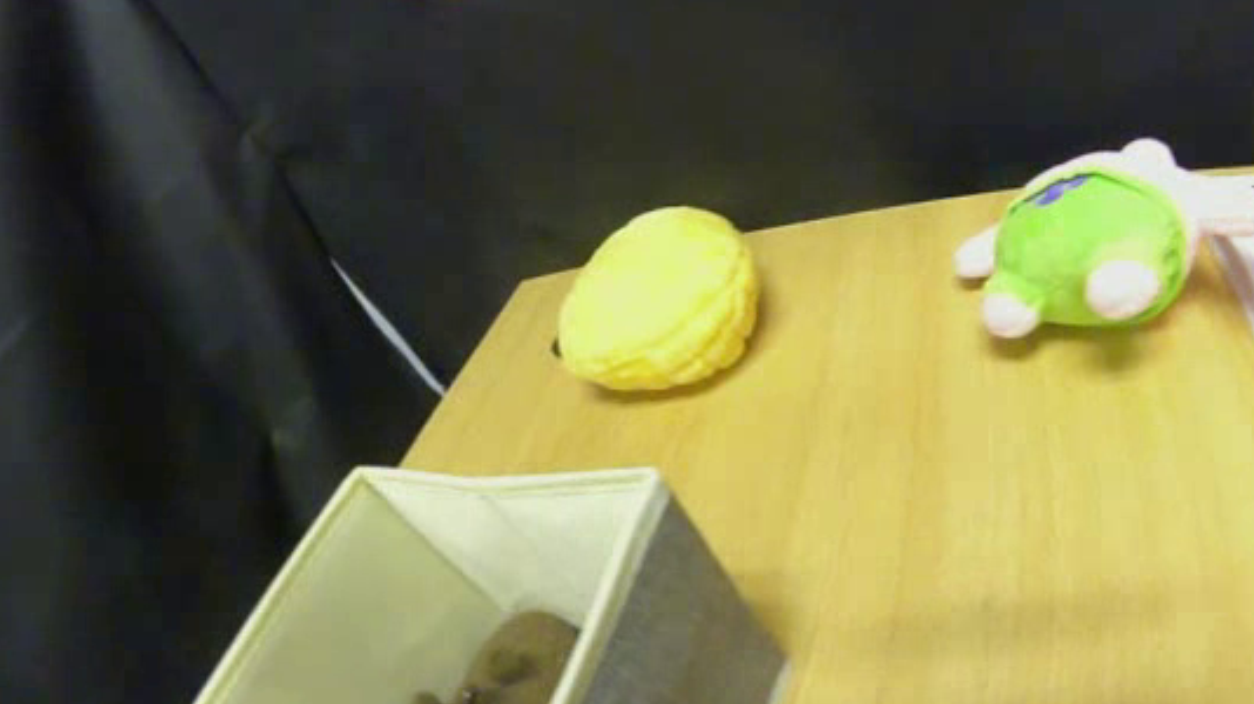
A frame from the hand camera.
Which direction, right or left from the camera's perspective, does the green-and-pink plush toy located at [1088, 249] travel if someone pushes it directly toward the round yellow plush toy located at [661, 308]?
left
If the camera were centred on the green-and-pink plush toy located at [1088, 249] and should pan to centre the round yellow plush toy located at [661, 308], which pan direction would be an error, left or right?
right
